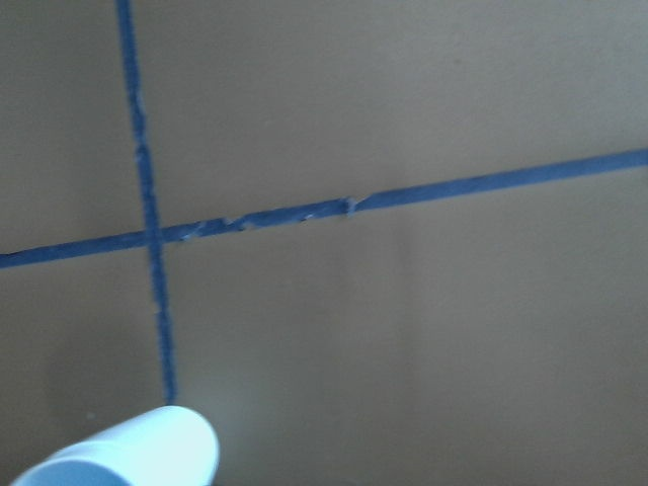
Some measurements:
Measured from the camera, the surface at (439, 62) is 11.3 inches away.
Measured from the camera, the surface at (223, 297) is 11.6 inches away.
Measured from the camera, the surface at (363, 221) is 11.4 inches away.
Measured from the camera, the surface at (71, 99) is 12.1 inches away.
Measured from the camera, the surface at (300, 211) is 11.5 inches away.
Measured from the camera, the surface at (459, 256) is 11.2 inches away.
